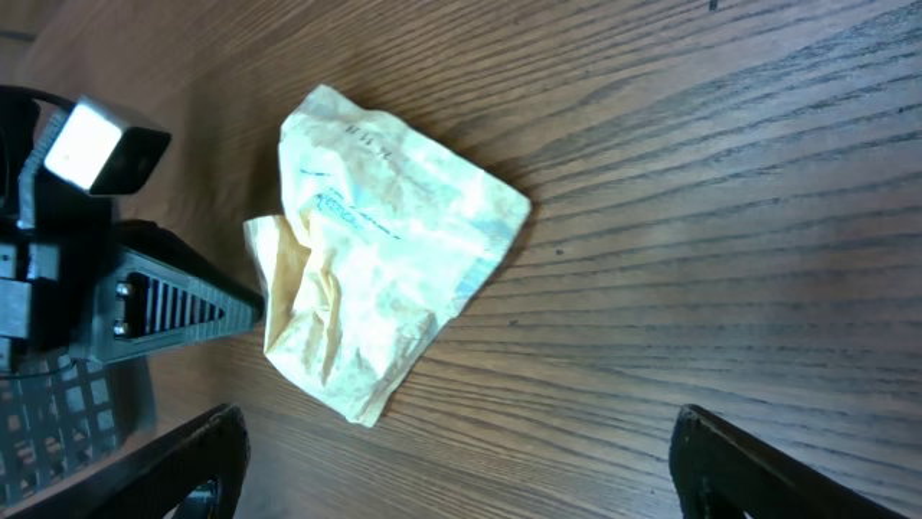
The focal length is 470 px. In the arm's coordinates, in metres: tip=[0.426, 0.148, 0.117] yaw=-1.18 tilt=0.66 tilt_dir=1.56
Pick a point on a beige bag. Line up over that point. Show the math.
Beige bag: pixel (382, 250)
Where the gripper would land: (632, 296)
Offset right in the image: about -0.113 m
Offset up in the image: about 0.013 m
Image right, in the arm's axes = (cos(yaw), sin(yaw)) = (cos(-1.18), sin(-1.18)) = (0.381, -0.925)
Image up, in the arm's axes = (-sin(yaw), cos(yaw)) = (0.925, 0.381)
Move = offset right * image right + offset up * image up = -0.113 * (0.381, -0.925) + 0.013 * (0.925, 0.381) = (-0.031, 0.109) m
Goal = tip + move = (0.426, 0.148) + (-0.031, 0.109) = (0.395, 0.257) m
Length of the move = sqrt((-0.031)^2 + 0.109^2) = 0.113 m
Lined up before the move (within 0.02 m)? 0.113 >= 0.02, so no
